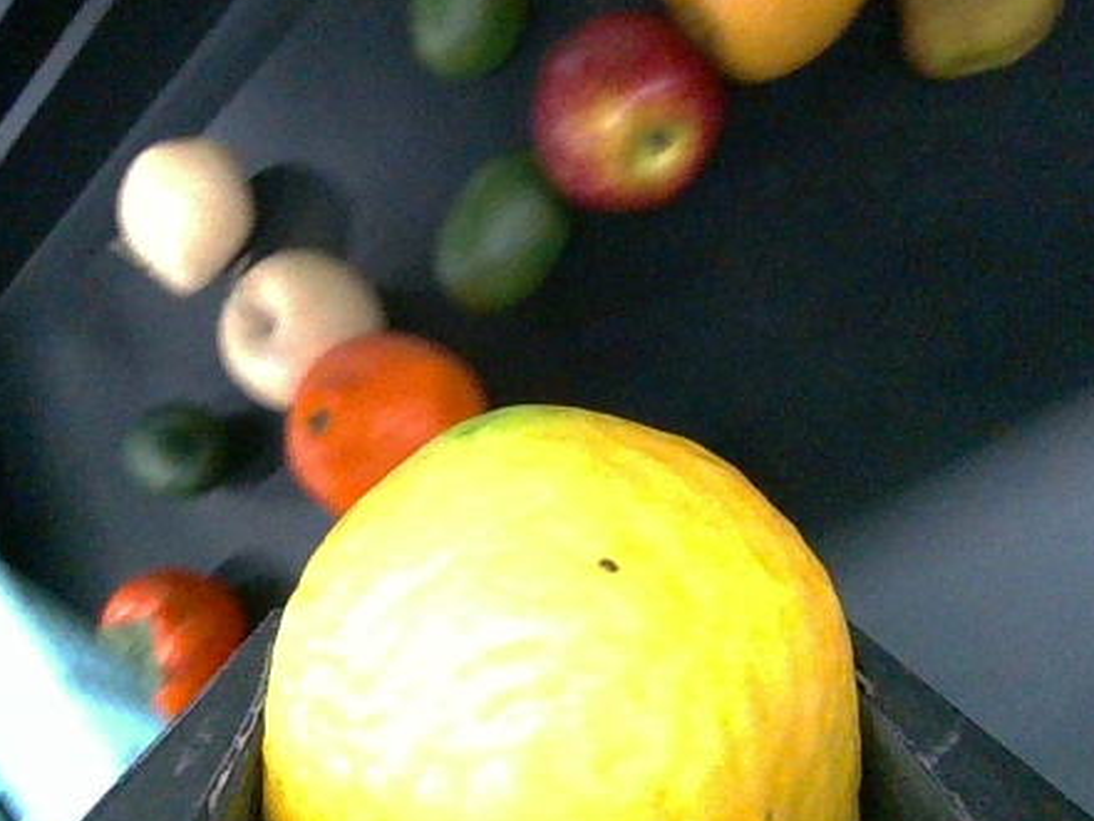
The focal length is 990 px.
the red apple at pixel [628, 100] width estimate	8.1 centimeters
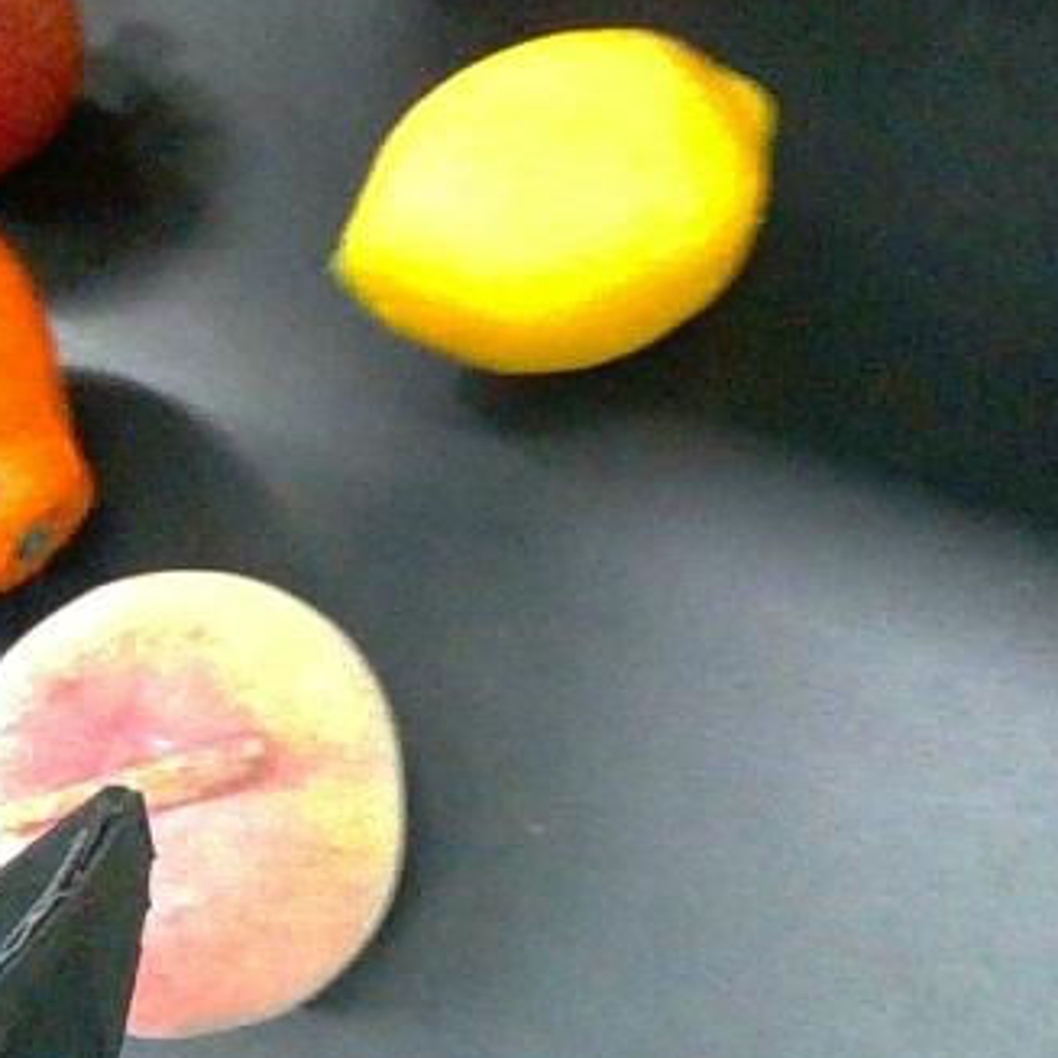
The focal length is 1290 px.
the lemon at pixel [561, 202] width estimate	7.2 centimeters
